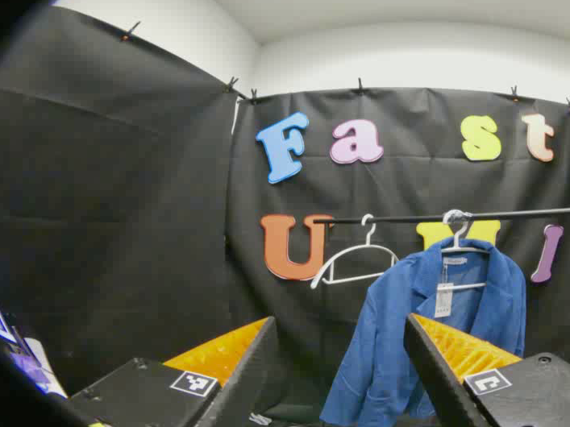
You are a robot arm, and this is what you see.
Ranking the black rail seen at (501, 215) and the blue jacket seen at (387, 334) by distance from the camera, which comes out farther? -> That's the blue jacket.
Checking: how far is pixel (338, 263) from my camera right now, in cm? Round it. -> Roughly 91 cm from the viewpoint.
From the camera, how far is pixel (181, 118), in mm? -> That's 873 mm.
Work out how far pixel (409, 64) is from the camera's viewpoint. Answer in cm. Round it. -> 119 cm or so.
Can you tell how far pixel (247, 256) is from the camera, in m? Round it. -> Its depth is about 1.02 m.
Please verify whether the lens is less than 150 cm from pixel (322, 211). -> yes
